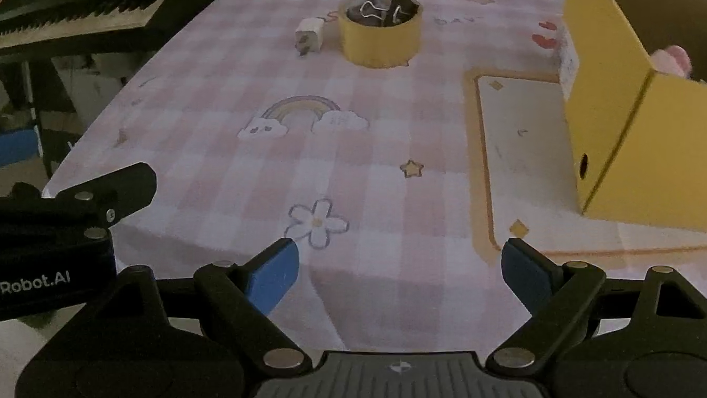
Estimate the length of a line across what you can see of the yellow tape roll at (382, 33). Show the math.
True size: about 7.6 cm
Edge pixels: (340, 33), (420, 35)
Size in the image = sqrt((420 - 340)^2 + (35 - 33)^2) = 80 px
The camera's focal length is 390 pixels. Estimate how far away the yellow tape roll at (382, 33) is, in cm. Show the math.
Depth = focal length * true size / size in the image = 390 * 7.6 / 80 = 37.0 cm
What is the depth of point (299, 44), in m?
0.382
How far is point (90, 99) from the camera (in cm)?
107.3
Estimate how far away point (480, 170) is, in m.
0.278
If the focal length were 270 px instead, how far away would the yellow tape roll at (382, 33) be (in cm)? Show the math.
Depth = focal length * true size / size in the image = 270 * 7.6 / 80 = 25.6 cm
